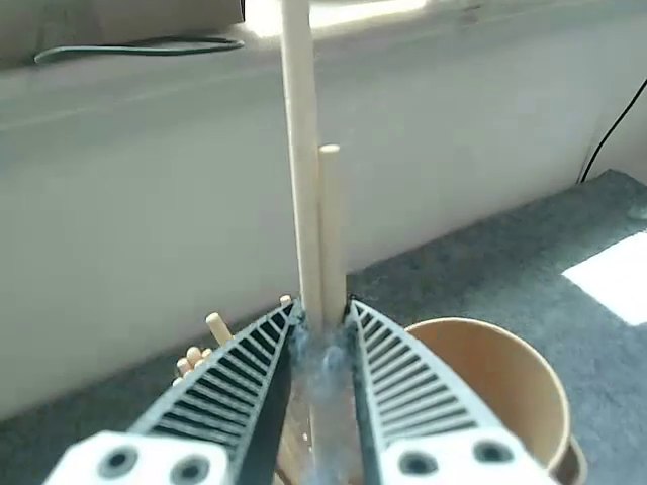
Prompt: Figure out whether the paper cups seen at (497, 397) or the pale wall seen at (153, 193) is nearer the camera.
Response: That's the paper cups.

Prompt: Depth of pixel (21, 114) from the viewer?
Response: About 24.4 centimetres.

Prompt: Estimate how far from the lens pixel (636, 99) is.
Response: Close to 55.6 centimetres.

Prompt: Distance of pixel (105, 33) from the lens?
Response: Roughly 24.2 centimetres from the viewpoint.

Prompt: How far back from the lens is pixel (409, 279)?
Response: It's 48.3 centimetres away.

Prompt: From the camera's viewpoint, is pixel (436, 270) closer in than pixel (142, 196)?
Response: no

